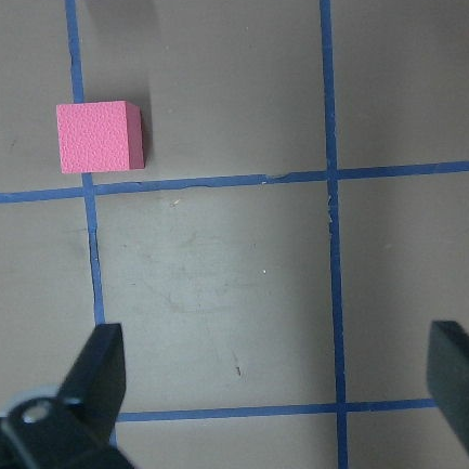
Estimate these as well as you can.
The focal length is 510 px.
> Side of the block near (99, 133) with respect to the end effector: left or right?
left
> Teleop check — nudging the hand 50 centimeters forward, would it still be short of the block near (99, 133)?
no
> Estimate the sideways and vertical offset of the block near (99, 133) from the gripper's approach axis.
left: 13.7 centimeters; up: 4.4 centimeters
